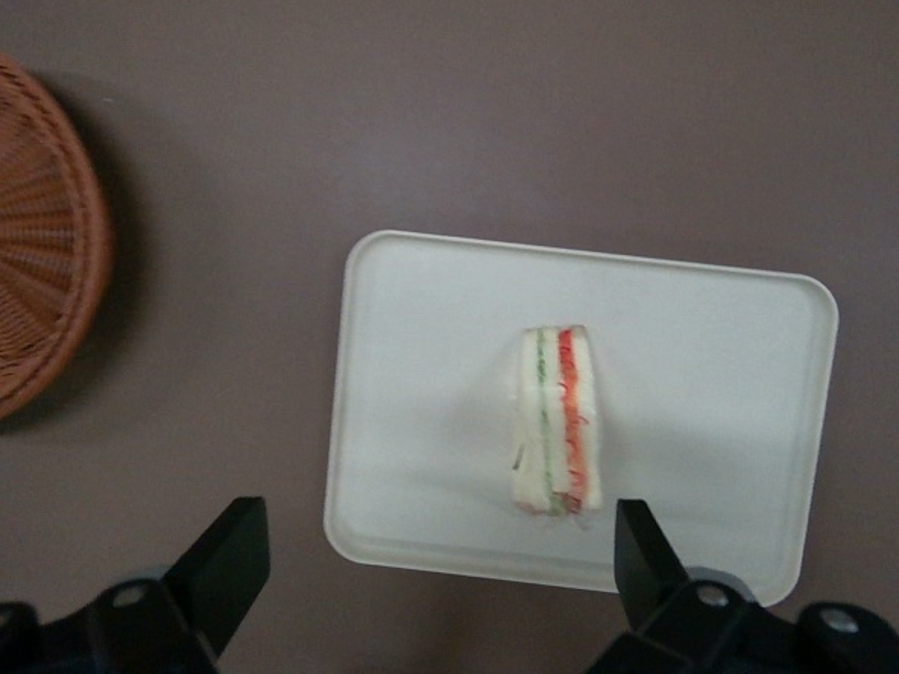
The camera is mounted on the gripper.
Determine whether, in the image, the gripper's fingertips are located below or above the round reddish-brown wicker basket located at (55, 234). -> below
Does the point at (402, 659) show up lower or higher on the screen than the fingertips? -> lower
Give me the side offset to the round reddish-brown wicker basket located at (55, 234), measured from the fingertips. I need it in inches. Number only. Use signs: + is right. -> -12.7
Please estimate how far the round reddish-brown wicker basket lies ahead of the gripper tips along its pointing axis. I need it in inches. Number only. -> 12.0
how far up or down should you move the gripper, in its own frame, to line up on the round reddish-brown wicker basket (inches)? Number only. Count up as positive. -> 2.7
